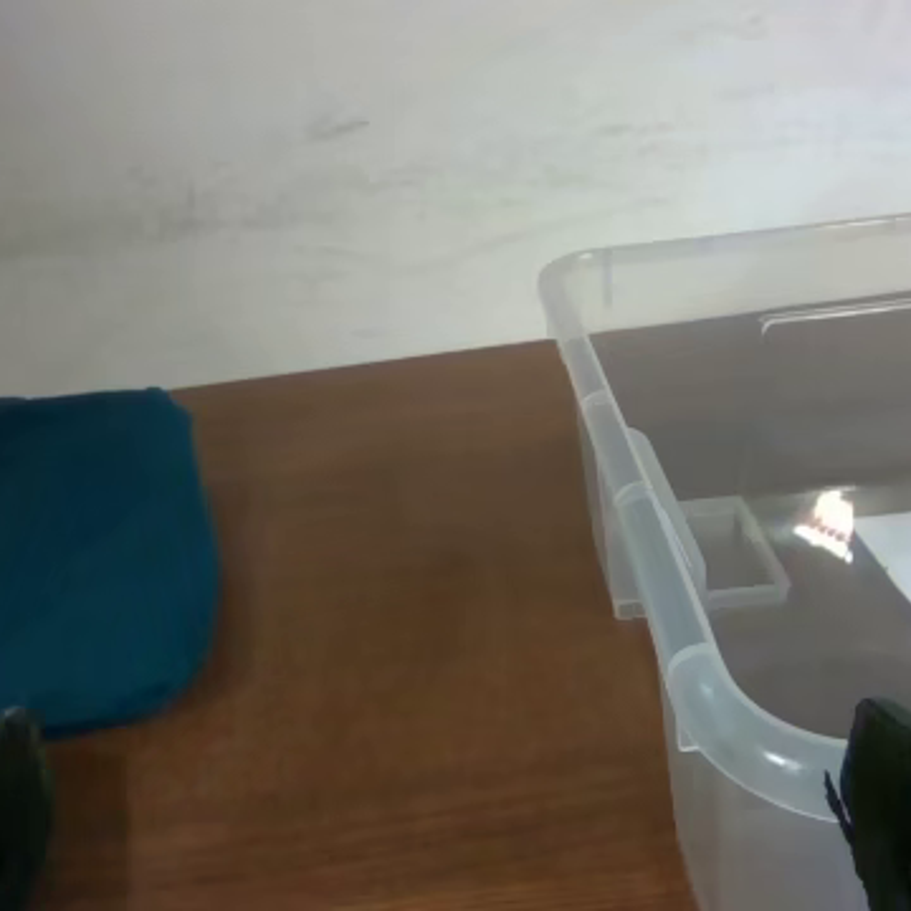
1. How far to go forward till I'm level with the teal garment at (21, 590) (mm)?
About 224 mm.
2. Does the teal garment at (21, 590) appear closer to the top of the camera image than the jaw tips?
Yes.
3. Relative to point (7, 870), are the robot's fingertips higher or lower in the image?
The robot's fingertips are higher in the image.
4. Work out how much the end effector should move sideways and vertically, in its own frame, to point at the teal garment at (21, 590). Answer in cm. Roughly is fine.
Shift 19 cm to the left and 14 cm down.
